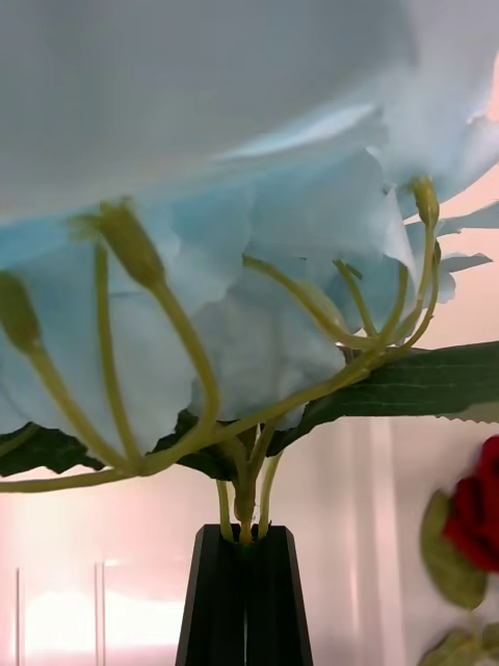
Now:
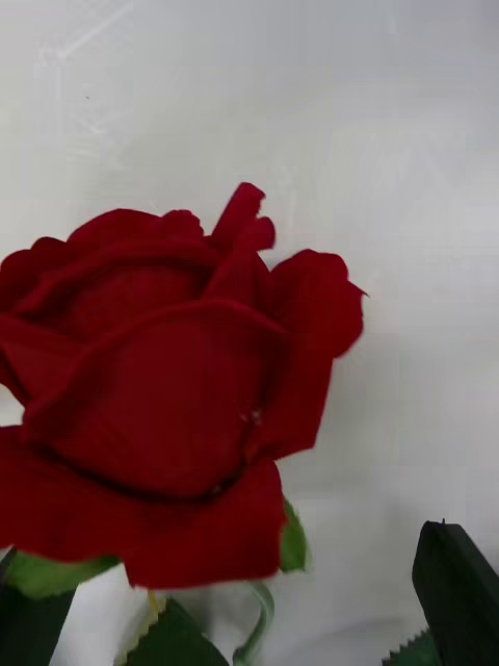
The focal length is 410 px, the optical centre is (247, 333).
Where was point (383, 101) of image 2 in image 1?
out of view
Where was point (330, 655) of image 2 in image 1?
out of view
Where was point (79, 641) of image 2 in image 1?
[405, 639]
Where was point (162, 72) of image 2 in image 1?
out of view
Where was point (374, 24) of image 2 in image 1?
out of view
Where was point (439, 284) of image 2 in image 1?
out of view
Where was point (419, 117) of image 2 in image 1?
out of view
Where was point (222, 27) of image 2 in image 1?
out of view
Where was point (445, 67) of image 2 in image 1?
out of view
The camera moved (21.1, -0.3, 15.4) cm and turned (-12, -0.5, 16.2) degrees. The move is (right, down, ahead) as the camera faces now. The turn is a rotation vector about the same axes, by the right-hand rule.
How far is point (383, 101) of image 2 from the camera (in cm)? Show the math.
In image 1: out of view, so can't triangulate
Depth by eye ≈ 12.7 cm
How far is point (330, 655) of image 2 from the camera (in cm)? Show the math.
In image 1: out of view, so can't triangulate
Depth by eye ≈ 15.0 cm
